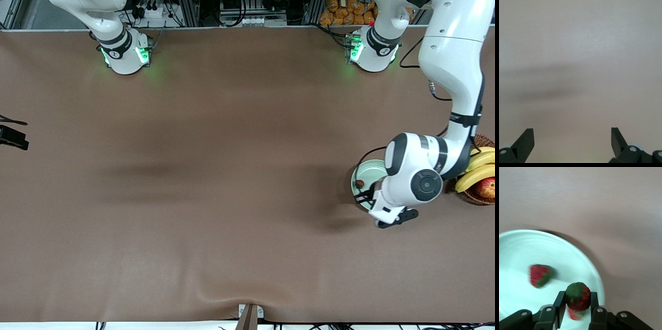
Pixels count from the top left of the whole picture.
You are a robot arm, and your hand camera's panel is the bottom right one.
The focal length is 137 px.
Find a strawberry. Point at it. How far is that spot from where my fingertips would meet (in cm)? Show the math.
Where the fingertips would meet: at (577, 304), depth ≈ 16.4 cm
Strawberry: at (577, 296), depth ≈ 14.0 cm
Forward = object depth − fingertip depth = 14.0 − 16.4 = -2.4 cm
Right of the fingertips ≈ 0.1 cm
Down from the fingertips ≈ -1.8 cm
Straight-line distance = √(forward² + right² + down²) = √((-2.4)² + 0.1² + (-1.8)²) = 3.0 cm
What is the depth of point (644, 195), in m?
0.172
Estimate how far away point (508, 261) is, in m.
0.210
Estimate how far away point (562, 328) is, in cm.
23.5
